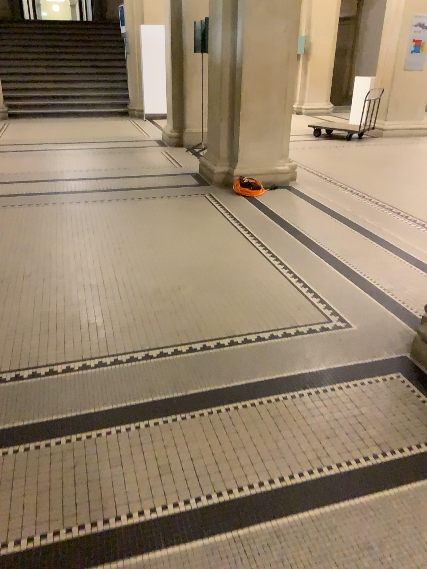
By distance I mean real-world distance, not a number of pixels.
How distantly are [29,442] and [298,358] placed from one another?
136 centimetres

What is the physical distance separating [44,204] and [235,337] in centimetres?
313

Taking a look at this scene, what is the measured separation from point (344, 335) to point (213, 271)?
1.15 meters

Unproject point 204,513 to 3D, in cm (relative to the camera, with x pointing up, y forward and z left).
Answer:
(-82, 164, 3)

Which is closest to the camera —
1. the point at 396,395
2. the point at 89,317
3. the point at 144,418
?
the point at 144,418

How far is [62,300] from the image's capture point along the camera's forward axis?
3057 millimetres

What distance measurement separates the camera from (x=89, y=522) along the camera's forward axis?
63.2 inches

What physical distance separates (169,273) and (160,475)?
6.05 ft

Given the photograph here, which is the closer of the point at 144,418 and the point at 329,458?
the point at 329,458

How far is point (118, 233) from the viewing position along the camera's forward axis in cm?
420

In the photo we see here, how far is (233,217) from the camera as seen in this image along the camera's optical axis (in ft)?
15.2

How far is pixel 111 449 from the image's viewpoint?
6.25 feet

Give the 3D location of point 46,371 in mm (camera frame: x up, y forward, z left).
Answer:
(-464, 2365, 829)

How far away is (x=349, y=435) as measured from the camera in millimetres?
1981

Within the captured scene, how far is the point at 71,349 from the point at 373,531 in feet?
5.54

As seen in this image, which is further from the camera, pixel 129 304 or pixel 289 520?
pixel 129 304

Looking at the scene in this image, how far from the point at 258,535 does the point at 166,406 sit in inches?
28.4

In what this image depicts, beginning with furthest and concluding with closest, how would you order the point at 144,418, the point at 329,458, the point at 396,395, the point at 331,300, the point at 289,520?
1. the point at 331,300
2. the point at 396,395
3. the point at 144,418
4. the point at 329,458
5. the point at 289,520

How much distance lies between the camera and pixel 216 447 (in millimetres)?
1922

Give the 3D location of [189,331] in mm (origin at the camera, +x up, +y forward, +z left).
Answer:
(-307, 2744, 137)

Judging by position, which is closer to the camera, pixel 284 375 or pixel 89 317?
pixel 284 375

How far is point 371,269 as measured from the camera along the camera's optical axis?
3547 mm

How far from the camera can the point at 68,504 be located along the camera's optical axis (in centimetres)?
167
